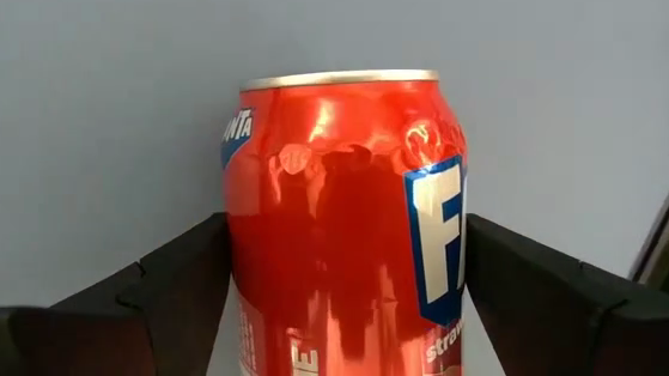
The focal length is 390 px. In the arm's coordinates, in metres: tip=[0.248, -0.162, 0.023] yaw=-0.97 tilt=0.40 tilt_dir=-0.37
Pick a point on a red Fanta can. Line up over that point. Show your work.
Red Fanta can: at (341, 226)
Where the gripper would land: (345, 232)
Error right in the picture ≈ -0.011 m
Error up in the picture ≈ 0.009 m
Picture right, in the arm's axes = (cos(yaw), sin(yaw)) = (cos(-0.97), sin(-0.97)) = (0.565, -0.825)
Picture up, in the arm's axes = (-sin(yaw), cos(yaw)) = (0.825, 0.565)
Move = error right × picture right + error up × picture up = -0.011 × (0.565, -0.825) + 0.009 × (0.825, 0.565) = (0.001, 0.014) m
Target = tip + move = (0.248, -0.162) + (0.001, 0.014) = (0.249, -0.148) m
Length of the move = √(0.001² + 0.014²) = 0.014 m
Lined up already (within 0.02 m)? 0.014 < 0.02, so yes
